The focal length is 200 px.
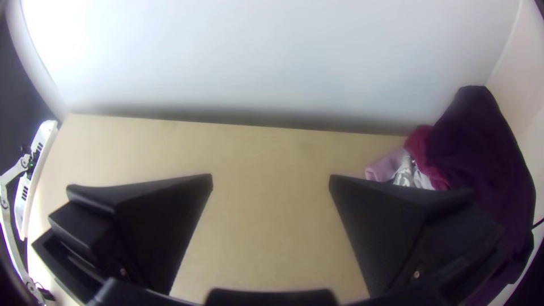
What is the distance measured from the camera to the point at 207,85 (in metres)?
0.47

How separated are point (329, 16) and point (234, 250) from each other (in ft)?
1.43

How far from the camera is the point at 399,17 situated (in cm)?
27.2

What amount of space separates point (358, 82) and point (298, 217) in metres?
0.33

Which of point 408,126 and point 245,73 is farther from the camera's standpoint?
point 408,126

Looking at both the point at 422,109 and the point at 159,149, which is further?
the point at 422,109

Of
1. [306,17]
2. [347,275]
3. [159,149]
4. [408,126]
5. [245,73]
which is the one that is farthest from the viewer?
[408,126]

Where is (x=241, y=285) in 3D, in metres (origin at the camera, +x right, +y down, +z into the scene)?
(-0.048, 0.239, 0.225)

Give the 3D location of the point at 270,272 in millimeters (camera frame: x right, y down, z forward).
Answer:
(-3, 219, 240)

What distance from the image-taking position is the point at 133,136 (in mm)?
386

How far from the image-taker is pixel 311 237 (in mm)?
274

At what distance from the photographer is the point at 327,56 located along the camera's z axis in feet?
1.24

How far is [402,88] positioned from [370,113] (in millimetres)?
118

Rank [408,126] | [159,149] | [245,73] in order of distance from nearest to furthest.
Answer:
[159,149] → [245,73] → [408,126]

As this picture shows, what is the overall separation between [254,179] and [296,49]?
0.27 m

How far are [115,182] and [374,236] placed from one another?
466 millimetres

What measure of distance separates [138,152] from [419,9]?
667 mm

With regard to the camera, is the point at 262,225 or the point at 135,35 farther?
the point at 135,35

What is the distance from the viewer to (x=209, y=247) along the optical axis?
26.1 cm

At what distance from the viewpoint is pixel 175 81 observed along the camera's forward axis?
0.46 metres

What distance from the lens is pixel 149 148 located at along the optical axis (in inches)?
14.52

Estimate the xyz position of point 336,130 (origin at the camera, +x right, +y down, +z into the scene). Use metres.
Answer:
(0.191, 0.000, 0.559)

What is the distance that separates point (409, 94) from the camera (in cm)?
41.7
